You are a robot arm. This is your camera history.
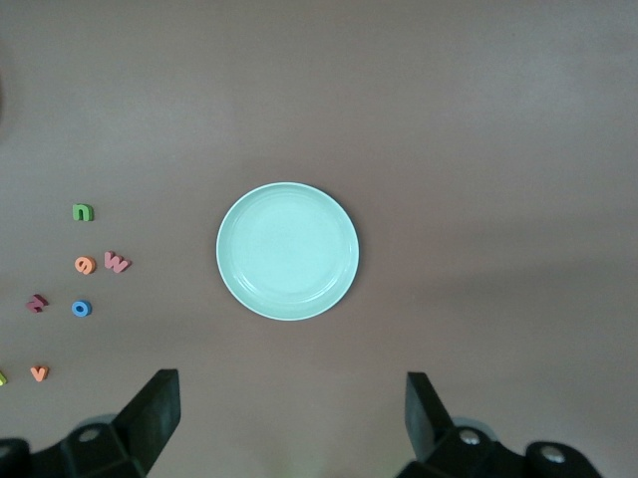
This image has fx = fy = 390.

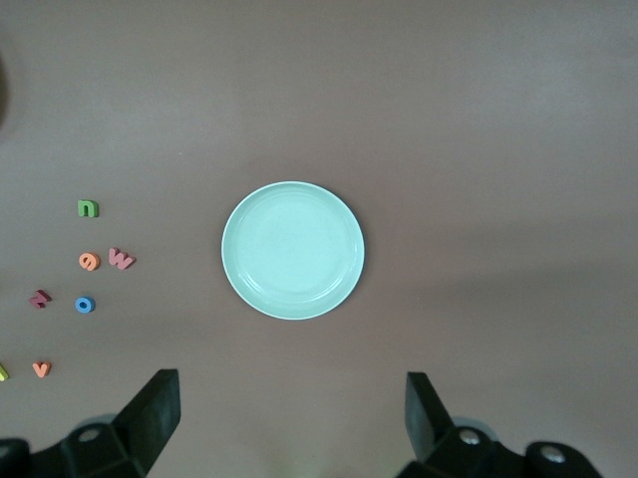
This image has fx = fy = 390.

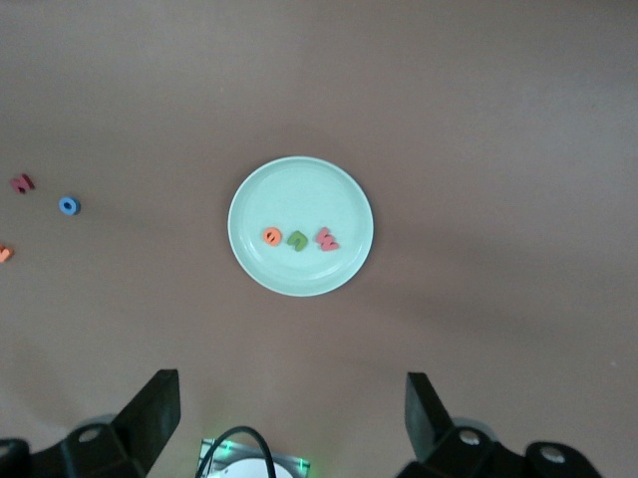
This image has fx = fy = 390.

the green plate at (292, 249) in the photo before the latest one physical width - 7.8 in
